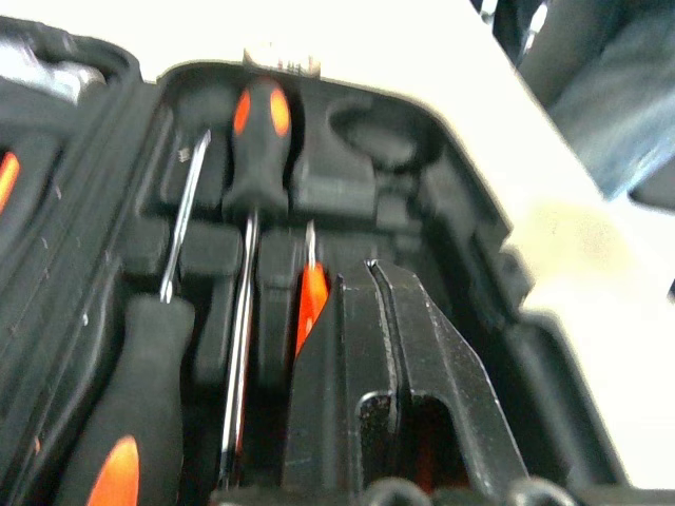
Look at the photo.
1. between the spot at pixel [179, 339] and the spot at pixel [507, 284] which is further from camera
spot at pixel [507, 284]
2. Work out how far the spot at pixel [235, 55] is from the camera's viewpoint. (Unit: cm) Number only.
23.8
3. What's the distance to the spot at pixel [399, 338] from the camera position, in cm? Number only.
6.2
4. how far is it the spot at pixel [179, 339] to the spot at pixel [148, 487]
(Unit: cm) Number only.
3.5
